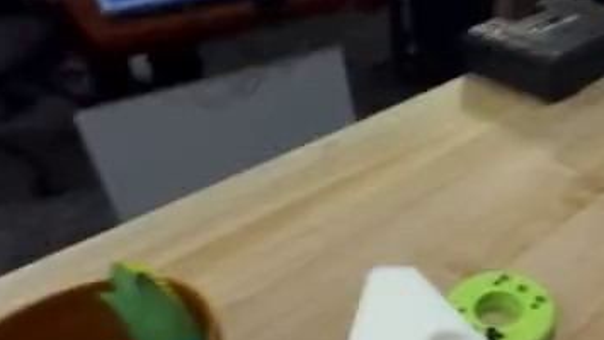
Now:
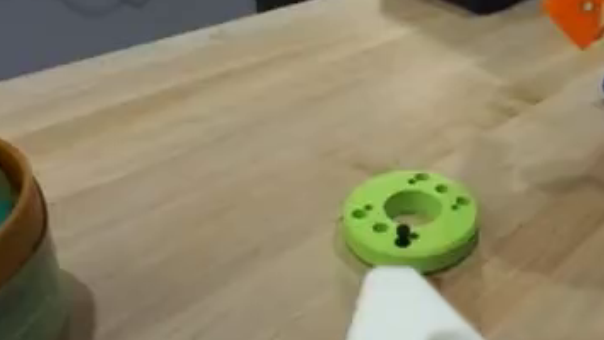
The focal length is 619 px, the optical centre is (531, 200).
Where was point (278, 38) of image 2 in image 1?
[376, 144]
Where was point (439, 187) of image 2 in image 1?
[520, 287]
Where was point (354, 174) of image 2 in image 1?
[449, 275]
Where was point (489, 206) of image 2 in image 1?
[564, 299]
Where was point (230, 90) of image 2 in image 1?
[341, 199]
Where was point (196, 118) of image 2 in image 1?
[316, 228]
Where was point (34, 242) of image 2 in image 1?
out of view
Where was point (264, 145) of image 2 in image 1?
[372, 250]
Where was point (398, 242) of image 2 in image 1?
out of view
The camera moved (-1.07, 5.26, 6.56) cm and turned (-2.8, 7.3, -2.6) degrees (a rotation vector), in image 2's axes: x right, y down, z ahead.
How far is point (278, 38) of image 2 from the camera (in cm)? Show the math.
In image 1: (376, 144)
Lens distortion: small
With the camera's turn undone = (376, 144) rotated by (2.8, -7.3, 2.6) degrees = (291, 101)
Shift in y = 101 − 38 = 63 px
Pixels from centre = 101 − 200 = -99 px
Depth = (focal length × move down − pixels from centre × move ahead) / shift = (619 × 5.26 − (-99) × 6.56) / 63 = (3255.94 − (-649.44)) / 63 = 3905.38 / 63 = 62.0 cm
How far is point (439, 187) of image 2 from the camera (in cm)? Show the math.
In image 1: (520, 287)
Lens distortion: small
With the camera's turn undone = (520, 287) rotated by (2.8, -7.3, 2.6) degrees = (438, 255)
Shift in y = 255 − 187 = 68 px
Pixels from centre = 255 − 200 = 55 px
Depth = (focal length × move down − pixels from centre × move ahead) / shift = (619 × 5.26 − 55 × 6.56) / 68 = (3255.94 − 360.8) / 68 = 2895.14 / 68 = 42.6 cm
